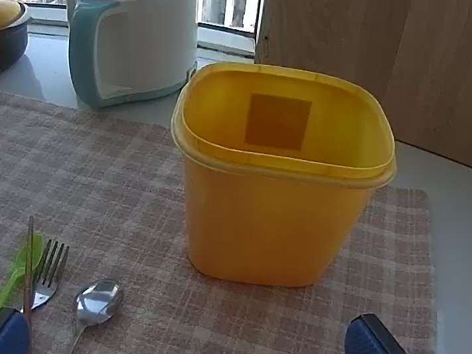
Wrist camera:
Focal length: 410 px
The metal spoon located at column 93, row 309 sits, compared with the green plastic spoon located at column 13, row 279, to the right in the photo.
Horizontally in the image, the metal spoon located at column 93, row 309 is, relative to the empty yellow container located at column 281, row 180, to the left.
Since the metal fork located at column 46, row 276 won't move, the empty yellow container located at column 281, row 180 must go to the left in the image to meet it.
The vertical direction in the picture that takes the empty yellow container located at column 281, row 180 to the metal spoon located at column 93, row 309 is down.
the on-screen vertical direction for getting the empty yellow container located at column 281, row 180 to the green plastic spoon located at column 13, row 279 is down
